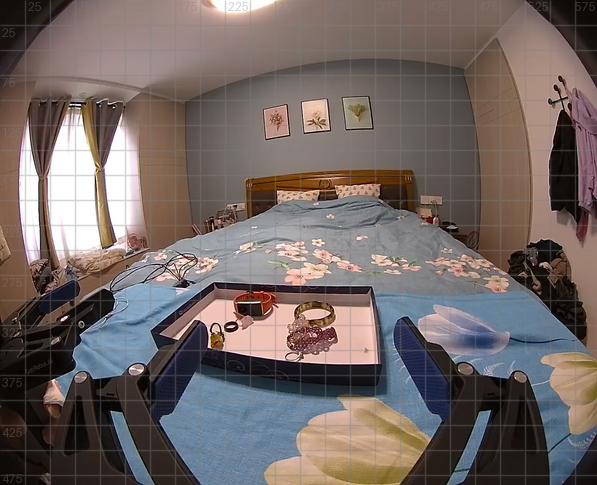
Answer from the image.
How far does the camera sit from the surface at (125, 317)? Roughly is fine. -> 13 inches.
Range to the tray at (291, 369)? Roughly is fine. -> 8 inches.
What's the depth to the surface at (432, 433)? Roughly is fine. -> 5 inches.
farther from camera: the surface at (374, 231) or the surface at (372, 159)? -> The surface at (372, 159).
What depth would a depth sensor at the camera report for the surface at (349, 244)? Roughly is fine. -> 42 inches.
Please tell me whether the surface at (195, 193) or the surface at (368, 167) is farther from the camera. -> The surface at (195, 193).
